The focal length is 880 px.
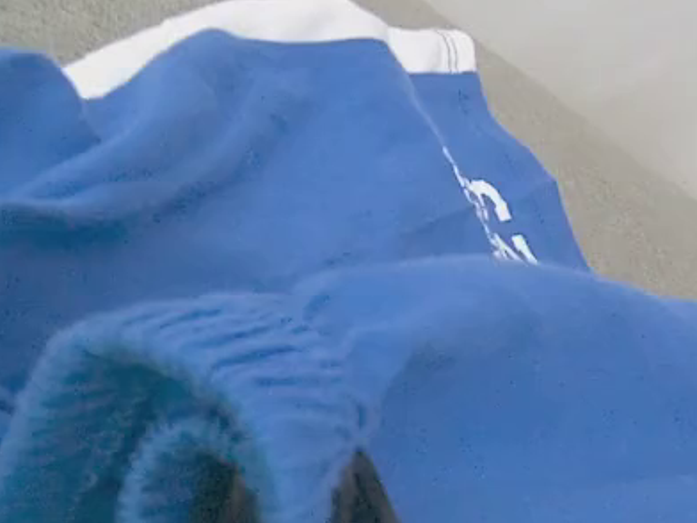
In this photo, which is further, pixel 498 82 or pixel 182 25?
pixel 498 82

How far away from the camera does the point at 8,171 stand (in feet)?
0.564

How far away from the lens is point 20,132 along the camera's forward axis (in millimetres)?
177

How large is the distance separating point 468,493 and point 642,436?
0.046 metres

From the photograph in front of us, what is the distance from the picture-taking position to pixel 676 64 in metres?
0.595

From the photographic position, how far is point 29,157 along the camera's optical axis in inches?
6.98

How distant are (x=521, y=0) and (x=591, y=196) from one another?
0.606 ft

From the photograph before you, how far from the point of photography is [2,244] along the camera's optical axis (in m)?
0.156

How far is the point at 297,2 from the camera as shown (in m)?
0.283

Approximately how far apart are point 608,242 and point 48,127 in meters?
0.284

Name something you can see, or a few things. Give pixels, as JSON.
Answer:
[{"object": "elastic waistband", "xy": [191, 385]}]

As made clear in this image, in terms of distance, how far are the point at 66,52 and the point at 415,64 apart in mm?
159

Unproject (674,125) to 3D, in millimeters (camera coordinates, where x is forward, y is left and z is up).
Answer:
(645, -235, 98)

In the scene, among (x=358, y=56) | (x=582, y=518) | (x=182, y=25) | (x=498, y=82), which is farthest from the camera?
(x=498, y=82)

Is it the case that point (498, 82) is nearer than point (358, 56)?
No

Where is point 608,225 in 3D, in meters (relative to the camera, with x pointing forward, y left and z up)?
(0.412, -0.121, 0.016)

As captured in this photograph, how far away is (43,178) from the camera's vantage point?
0.569ft

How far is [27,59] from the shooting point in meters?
0.182
